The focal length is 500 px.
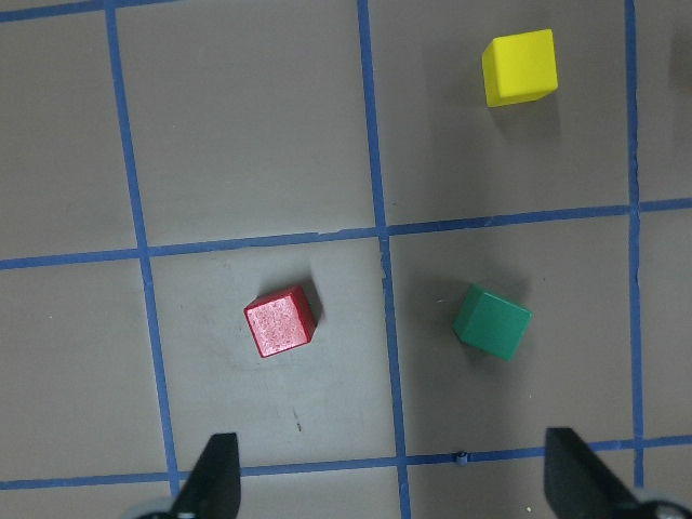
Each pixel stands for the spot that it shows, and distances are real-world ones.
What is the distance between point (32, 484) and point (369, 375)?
38.1 centimetres

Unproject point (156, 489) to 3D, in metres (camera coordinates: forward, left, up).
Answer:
(0.530, 0.204, -0.241)

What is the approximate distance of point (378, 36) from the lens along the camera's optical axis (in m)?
0.468

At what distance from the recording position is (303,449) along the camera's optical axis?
20.45 inches

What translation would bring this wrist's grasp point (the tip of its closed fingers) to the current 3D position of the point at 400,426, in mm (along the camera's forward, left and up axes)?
(352, -40, -111)

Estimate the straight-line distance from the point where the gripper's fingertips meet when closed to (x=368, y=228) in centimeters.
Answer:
34.2

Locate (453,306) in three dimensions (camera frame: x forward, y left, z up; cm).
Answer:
(49.6, -10.4, -4.4)

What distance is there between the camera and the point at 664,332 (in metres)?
0.492

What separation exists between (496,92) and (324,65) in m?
0.160

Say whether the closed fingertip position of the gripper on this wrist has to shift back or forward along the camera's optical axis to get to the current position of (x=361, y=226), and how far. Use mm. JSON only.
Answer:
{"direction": "forward", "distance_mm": 330}

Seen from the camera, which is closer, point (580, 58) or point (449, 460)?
point (580, 58)

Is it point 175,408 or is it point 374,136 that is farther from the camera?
point 175,408

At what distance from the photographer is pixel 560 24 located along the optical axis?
0.462 meters

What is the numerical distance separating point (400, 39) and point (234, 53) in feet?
0.516

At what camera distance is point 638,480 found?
511 mm

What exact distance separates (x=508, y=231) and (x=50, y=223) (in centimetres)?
45.3

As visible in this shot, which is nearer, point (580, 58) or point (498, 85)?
point (498, 85)

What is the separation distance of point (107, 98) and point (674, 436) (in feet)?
2.144

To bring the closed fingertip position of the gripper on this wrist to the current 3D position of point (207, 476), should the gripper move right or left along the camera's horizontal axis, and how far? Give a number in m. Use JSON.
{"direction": "left", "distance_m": 0.047}

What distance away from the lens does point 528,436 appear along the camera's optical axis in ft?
1.671

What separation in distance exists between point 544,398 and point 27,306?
0.533 meters

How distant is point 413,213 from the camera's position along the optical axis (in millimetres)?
487

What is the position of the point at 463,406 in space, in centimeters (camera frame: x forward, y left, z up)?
(50.8, -11.6, -14.6)

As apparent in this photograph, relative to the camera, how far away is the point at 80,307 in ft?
1.670

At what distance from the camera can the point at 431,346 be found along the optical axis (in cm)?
50.2
